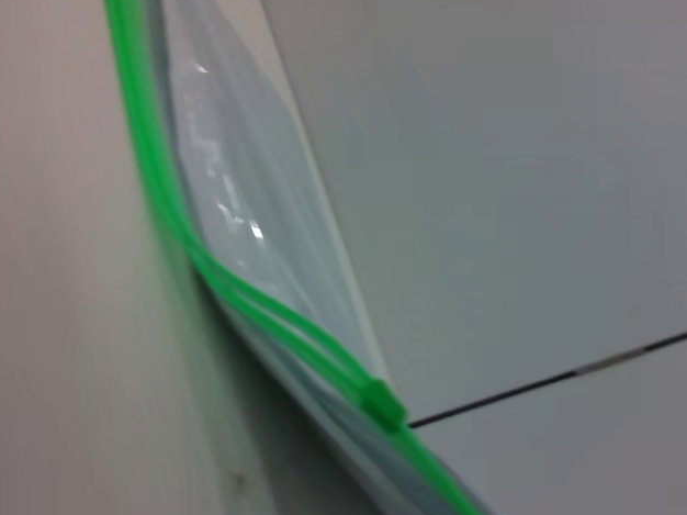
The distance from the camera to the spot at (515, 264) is 42.9 cm.
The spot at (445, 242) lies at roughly 44.3 cm from the camera.
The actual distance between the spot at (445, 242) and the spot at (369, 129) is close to 9.9 cm.
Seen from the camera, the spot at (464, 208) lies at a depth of 44.3 cm.
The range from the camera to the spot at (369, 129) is 47.0 cm.
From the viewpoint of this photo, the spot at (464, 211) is 44.3 cm away.
